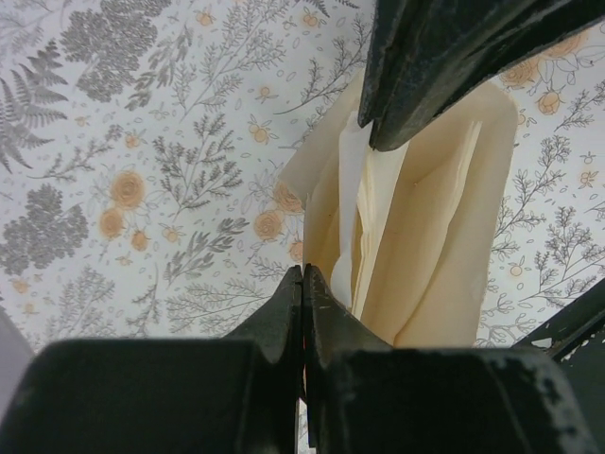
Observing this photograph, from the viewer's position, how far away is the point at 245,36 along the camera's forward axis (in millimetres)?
360

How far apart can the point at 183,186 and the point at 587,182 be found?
0.367 meters

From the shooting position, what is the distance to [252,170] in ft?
1.189

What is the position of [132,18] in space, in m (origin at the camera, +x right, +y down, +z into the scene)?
(-0.183, -0.219, 0.383)

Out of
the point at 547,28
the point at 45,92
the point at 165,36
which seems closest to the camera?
the point at 547,28

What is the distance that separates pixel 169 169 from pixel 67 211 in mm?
133

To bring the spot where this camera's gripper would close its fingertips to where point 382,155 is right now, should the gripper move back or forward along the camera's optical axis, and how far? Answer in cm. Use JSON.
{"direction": "back", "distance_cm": 4.3}

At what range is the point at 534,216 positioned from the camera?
12.37 inches

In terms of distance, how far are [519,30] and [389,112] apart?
31 millimetres

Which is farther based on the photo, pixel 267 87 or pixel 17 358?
pixel 17 358

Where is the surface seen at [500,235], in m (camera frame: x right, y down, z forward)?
(0.167, 0.006, 0.320)

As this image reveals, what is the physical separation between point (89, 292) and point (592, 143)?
19.94 inches

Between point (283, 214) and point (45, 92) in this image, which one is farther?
point (45, 92)

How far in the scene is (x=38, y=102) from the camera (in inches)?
16.11

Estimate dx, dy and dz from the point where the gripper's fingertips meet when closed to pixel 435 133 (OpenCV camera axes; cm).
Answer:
(5.6, -6.0, 0.9)

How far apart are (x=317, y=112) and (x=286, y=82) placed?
0.042 metres

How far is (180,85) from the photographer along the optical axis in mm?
375

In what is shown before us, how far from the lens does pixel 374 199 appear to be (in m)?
0.112

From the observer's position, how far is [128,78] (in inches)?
15.21

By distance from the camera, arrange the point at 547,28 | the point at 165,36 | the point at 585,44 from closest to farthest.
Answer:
the point at 547,28 < the point at 585,44 < the point at 165,36

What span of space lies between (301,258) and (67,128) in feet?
0.972

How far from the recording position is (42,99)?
40.8 centimetres

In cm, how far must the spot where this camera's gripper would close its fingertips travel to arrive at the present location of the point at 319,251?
1.2

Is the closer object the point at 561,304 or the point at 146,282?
the point at 561,304

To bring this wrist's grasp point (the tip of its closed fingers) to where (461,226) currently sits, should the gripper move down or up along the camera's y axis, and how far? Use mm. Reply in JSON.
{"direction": "up", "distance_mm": 20}

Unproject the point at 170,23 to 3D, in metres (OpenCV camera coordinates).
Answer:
(-0.141, -0.209, 0.375)

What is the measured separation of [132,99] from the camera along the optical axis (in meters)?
0.386
